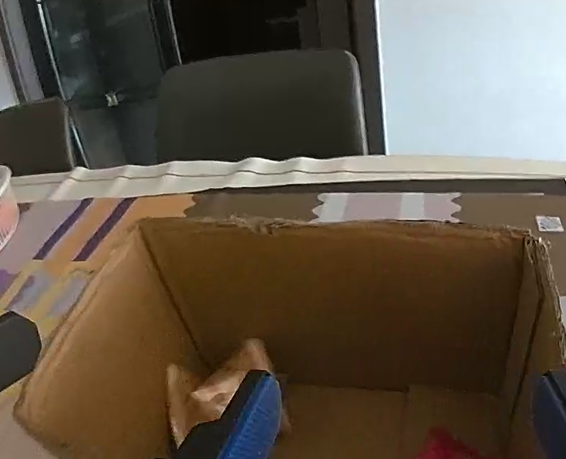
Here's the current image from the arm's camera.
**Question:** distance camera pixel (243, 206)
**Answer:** Approx. 58.1 centimeters

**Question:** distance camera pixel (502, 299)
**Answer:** Approx. 23.5 centimeters

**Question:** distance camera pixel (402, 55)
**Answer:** Approx. 124.7 centimeters

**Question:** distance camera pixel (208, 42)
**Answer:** Approx. 351.7 centimeters

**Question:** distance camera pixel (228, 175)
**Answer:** Approx. 65.2 centimeters

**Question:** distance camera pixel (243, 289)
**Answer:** Approx. 29.2 centimeters

